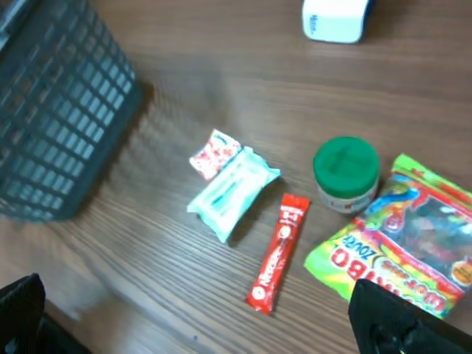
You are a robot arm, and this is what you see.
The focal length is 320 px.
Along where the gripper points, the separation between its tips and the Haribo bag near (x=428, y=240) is 7.9 inches.
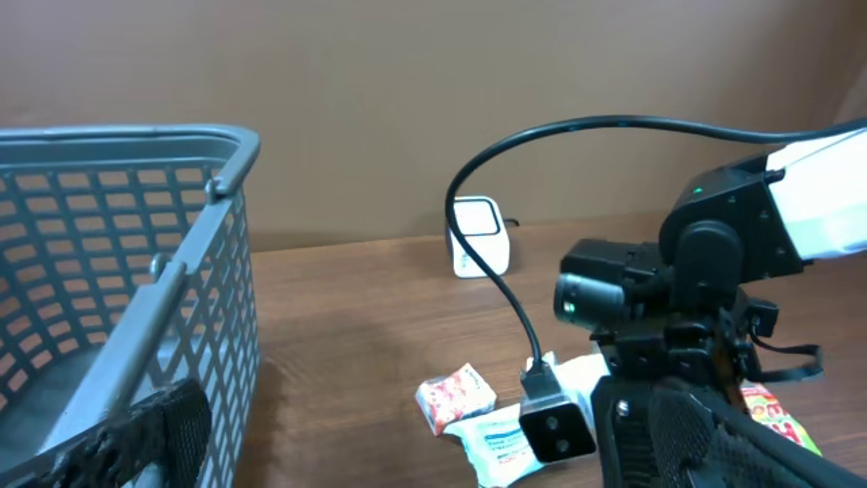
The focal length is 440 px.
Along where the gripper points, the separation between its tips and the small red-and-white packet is 10.6 inches.
